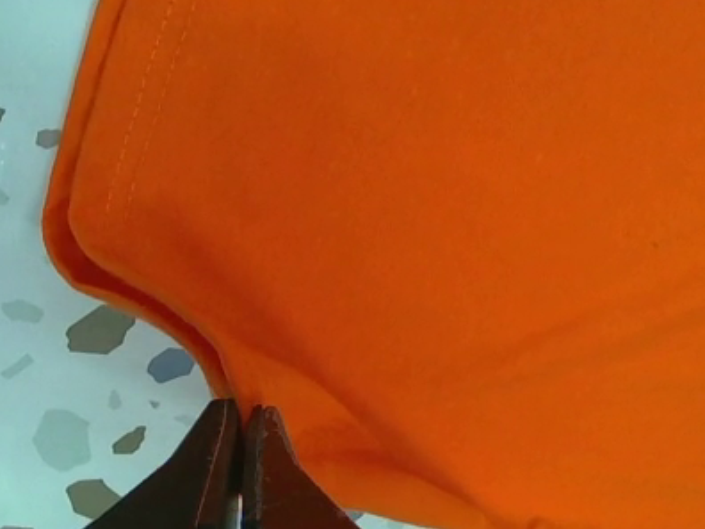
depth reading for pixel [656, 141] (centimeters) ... 24.7
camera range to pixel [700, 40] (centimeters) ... 23.7
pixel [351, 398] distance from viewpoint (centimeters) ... 24.3
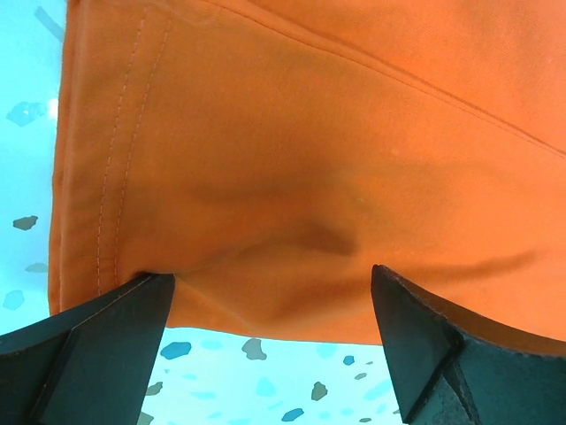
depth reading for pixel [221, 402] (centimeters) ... 20.2
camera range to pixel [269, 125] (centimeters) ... 12.3
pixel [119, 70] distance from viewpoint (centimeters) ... 10.5
